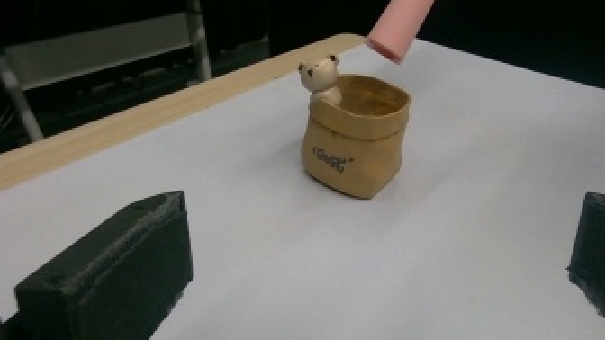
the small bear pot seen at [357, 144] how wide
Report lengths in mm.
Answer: 75 mm
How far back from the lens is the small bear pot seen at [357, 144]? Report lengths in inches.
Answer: 11.4 in
